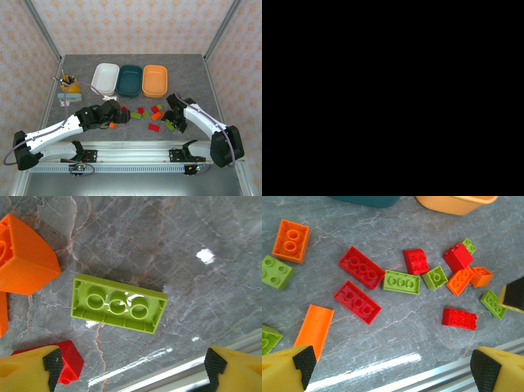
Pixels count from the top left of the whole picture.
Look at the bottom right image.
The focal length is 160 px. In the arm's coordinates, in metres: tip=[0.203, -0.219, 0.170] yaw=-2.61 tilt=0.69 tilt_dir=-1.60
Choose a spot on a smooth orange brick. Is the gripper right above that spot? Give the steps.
Smooth orange brick: at (314, 329)
Spot straight below the gripper: (351, 329)
Offset right in the image ~ -0.050 m
Offset up in the image ~ 0.005 m
Image right, in the arm's axes = (cos(yaw), sin(yaw)) = (cos(-2.61), sin(-2.61)) = (-0.862, -0.507)
Image up, in the arm's axes = (-sin(yaw), cos(yaw)) = (0.507, -0.862)
Move = offset right * image right + offset up * image up = -0.050 * (-0.862, -0.507) + 0.005 * (0.507, -0.862) = (0.046, 0.021) m
Goal = tip + move = (0.203, -0.219) + (0.046, 0.021) = (0.249, -0.198) m
Length of the move = sqrt(0.046**2 + 0.021**2) = 0.051 m
Lined up (within 0.02 m)? 0.051 >= 0.02, so no
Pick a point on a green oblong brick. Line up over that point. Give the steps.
Green oblong brick: at (401, 282)
Spot straight below the gripper: (351, 329)
Offset right in the image ~ 0.079 m
Offset up in the image ~ 0.074 m
Image right, in the arm's axes = (cos(yaw), sin(yaw)) = (cos(-2.61), sin(-2.61)) = (-0.862, -0.507)
Image up, in the arm's axes = (-sin(yaw), cos(yaw)) = (0.507, -0.862)
Move = offset right * image right + offset up * image up = 0.079 * (-0.862, -0.507) + 0.074 * (0.507, -0.862) = (-0.031, -0.104) m
Goal = tip + move = (0.203, -0.219) + (-0.031, -0.104) = (0.172, -0.323) m
Length of the move = sqrt((-0.031)**2 + (-0.104)**2) = 0.109 m
Lined up before moving (within 0.02 m)? 0.109 >= 0.02, so no
